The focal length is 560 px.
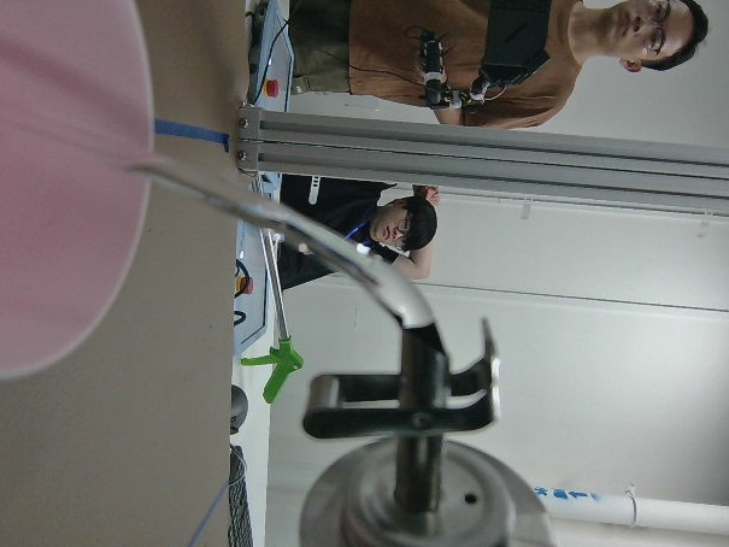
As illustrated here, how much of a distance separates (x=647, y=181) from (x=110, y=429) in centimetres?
52.5

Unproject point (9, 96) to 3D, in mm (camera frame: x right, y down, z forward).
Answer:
(-83, -41, 130)

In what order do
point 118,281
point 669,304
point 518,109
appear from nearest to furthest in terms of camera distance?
point 118,281 → point 518,109 → point 669,304

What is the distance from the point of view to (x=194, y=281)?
503 mm

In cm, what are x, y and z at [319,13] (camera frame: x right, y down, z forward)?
(-11.8, -68.5, 147.0)

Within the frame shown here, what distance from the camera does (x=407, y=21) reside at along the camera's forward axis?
1463 mm

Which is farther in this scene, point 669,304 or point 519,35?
point 669,304

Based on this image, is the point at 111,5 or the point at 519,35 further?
the point at 519,35

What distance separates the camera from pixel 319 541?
22.2cm

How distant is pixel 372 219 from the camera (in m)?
2.094

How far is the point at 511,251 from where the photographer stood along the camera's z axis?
8.277ft

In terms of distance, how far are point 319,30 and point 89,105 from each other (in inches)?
58.39

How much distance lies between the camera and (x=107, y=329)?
0.356m

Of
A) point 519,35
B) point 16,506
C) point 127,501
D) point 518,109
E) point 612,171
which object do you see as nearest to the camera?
point 16,506

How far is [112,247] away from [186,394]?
42.2 cm

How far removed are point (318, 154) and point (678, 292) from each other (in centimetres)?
248.1

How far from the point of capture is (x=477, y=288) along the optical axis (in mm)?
2558

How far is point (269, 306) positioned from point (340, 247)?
0.883 meters

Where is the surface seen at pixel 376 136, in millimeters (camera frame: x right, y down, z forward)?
(12, -138, 560)

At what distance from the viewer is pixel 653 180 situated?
55.4 cm

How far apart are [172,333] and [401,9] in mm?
1266

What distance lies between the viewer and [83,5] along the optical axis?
0.118m

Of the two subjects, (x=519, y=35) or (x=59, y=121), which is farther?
(x=519, y=35)
